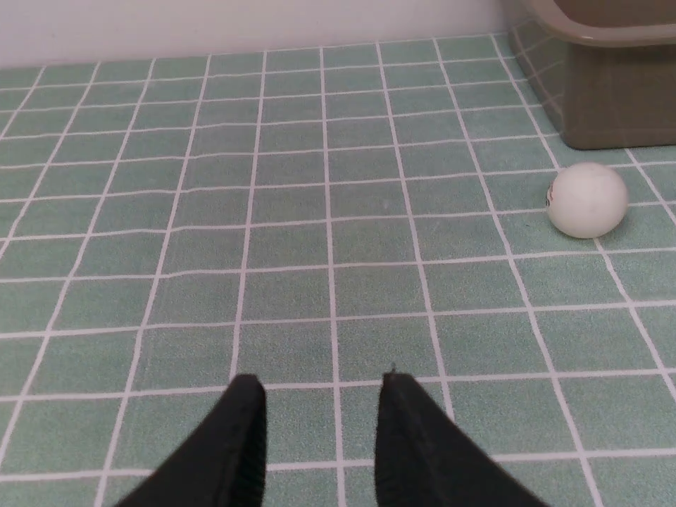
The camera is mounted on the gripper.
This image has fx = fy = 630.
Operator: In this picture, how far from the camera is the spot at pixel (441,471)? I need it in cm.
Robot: 8.2
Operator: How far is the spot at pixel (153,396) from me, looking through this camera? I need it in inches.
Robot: 11.3
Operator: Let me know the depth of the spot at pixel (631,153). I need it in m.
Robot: 0.416
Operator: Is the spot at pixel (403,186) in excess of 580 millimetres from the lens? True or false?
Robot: False
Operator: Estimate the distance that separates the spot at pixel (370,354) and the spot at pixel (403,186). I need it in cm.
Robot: 13.5
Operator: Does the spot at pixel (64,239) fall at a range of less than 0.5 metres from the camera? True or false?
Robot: True
